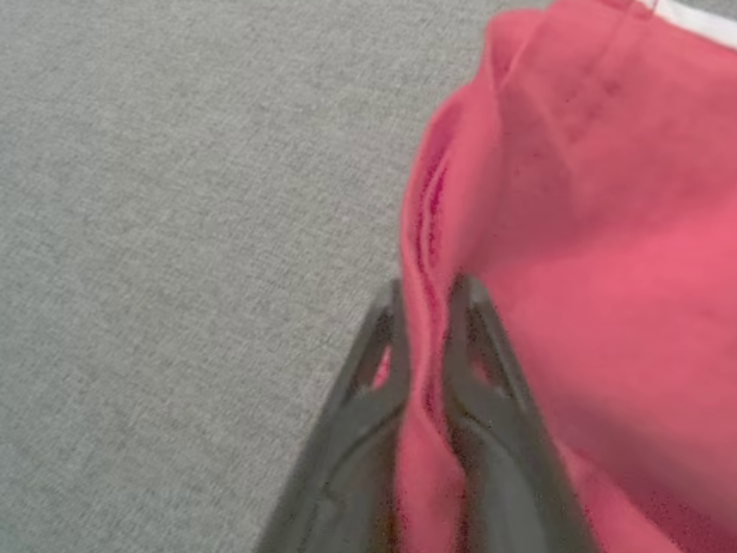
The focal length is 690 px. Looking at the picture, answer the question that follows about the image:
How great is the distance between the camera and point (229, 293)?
19.0 cm

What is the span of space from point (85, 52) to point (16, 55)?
3.4 centimetres

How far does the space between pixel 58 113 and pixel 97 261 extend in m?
0.074

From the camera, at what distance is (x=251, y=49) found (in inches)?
9.46

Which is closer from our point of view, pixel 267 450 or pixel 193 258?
pixel 267 450

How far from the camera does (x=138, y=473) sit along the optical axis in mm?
174

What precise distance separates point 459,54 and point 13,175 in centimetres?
15.5

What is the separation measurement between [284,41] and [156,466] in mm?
144

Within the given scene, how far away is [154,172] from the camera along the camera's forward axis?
22.2cm

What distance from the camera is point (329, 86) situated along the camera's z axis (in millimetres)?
220

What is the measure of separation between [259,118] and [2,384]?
10.6 centimetres

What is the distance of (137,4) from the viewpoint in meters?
0.276

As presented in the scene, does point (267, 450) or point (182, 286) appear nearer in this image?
point (267, 450)

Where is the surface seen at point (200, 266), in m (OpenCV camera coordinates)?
(-0.047, -0.003, 0.198)

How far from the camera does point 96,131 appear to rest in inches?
9.46

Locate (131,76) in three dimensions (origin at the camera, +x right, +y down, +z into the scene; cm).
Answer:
(-8.4, -7.1, 25.0)

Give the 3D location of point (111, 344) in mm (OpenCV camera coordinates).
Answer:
(-69, 18, 194)

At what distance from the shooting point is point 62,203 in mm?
227

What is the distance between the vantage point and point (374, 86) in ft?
0.705

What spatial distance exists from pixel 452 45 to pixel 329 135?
50mm
